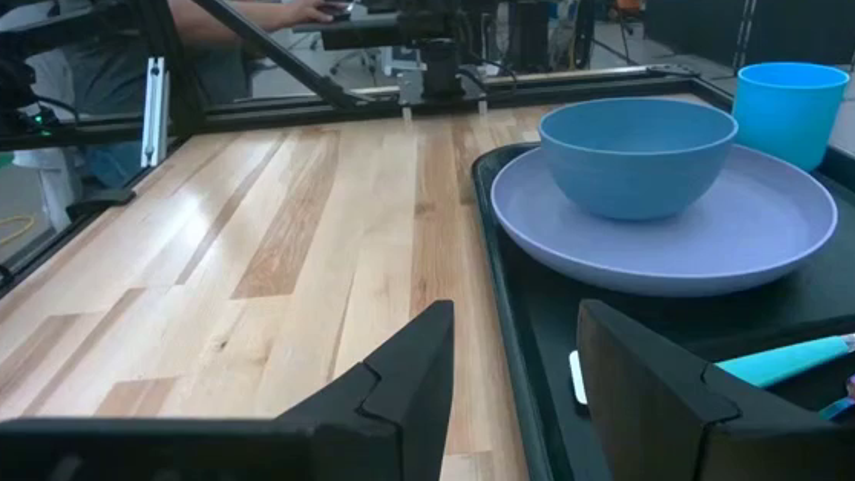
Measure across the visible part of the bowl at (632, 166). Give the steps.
True span ≈ 12.4 cm
Opposite edges: (547, 159), (725, 159)
Apparent span = 725 - 547 = 178 px
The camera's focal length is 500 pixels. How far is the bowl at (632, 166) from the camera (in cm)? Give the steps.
Distance = focal length * true span / apparent span = 500 * 12.4 / 178 = 34.8 cm
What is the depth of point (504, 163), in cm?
51.2
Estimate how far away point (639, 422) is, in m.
0.076
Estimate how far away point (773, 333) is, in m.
0.288
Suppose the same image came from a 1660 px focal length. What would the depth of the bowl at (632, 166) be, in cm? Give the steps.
Distance = focal length * true span / apparent span = 1660 * 12.4 / 178 = 115.6 cm
